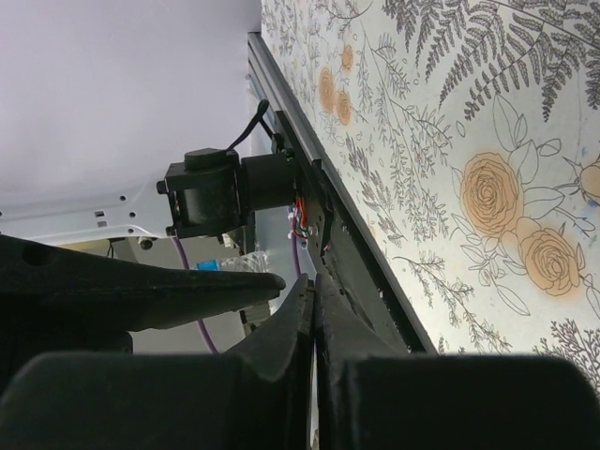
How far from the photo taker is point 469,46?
0.179 metres

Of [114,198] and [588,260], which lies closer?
[588,260]

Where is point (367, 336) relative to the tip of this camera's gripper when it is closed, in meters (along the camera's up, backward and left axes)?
(-0.003, 0.065, -0.008)

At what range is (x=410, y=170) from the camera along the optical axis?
247mm

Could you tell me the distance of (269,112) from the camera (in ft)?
1.981

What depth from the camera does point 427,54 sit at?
0.211m

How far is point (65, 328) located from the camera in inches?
5.86

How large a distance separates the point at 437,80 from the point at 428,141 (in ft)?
0.107

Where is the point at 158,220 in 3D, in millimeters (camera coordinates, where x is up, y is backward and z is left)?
(4, -413, 141)

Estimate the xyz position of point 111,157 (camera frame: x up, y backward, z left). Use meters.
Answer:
(0.120, -0.740, 0.338)

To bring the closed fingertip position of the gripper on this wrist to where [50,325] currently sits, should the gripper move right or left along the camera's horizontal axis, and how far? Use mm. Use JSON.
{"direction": "left", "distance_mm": 94}

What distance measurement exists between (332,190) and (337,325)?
0.304m

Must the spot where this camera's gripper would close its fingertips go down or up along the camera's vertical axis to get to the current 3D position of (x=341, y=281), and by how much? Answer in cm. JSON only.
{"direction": "down", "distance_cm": 3.6}

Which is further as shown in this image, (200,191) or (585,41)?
(200,191)

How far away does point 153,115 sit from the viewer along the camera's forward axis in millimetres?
707

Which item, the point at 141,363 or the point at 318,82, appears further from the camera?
the point at 318,82

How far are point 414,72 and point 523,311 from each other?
0.451 feet

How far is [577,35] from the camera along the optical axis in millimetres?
129

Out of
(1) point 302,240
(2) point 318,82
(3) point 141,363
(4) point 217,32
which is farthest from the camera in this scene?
(4) point 217,32

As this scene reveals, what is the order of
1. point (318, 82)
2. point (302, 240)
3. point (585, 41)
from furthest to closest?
point (302, 240) > point (318, 82) > point (585, 41)

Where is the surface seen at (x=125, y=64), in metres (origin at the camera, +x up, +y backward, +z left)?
(0.247, -0.634, 0.268)

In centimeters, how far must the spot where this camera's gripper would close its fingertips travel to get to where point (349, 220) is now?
22.3

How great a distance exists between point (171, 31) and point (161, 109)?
13.3 centimetres

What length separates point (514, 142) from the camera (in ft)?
0.535

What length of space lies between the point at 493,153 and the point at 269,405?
0.548ft

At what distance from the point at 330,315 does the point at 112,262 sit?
0.080 metres

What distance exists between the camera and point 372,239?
31.9 cm
